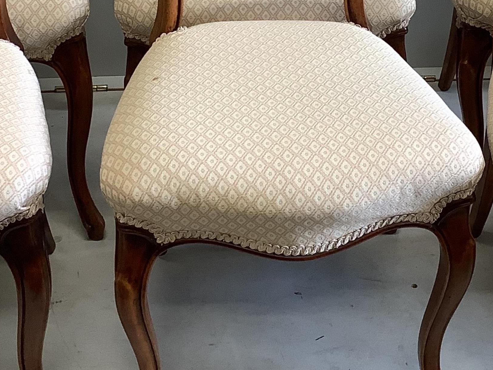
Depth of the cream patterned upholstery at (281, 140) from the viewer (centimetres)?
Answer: Close to 137.8 cm.
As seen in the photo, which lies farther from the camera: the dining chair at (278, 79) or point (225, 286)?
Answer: Point (225, 286), it's more distant.
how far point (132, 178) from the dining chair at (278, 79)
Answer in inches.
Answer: I'd say 9.2 in.
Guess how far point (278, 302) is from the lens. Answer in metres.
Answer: I'd say 1.754 m.
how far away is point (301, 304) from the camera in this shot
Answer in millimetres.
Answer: 1750 mm from the camera.
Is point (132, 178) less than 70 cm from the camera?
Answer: No
